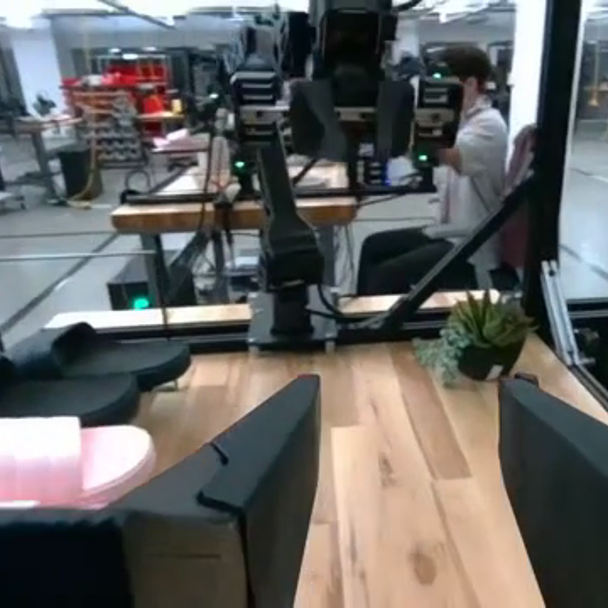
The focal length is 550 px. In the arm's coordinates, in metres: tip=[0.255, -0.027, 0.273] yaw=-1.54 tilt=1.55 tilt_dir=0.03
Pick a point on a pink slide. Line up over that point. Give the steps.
Pink slide: at (53, 460)
Going straight down, the gripper lands: below the picture
Offset right in the picture ≈ -0.262 m
Offset up in the picture ≈ 0.254 m
Picture right, in the arm's axes = (cos(yaw), sin(yaw)) = (cos(-1.54), sin(-1.54)) = (0.031, -1.000)
Picture up, in the arm's axes = (-sin(yaw), cos(yaw)) = (1.000, 0.031)
Move = offset right × picture right + offset up × picture up = -0.262 × (0.031, -1.000) + 0.254 × (1.000, 0.031) = (0.246, 0.270) m
New position = tip + move = (0.255, -0.027) + (0.246, 0.270) = (0.501, 0.243) m
Distance to move = √(0.246² + 0.270²) = 0.365 m
Lined up to begin with (within 0.02 m)? 0.365 ≥ 0.02, so no
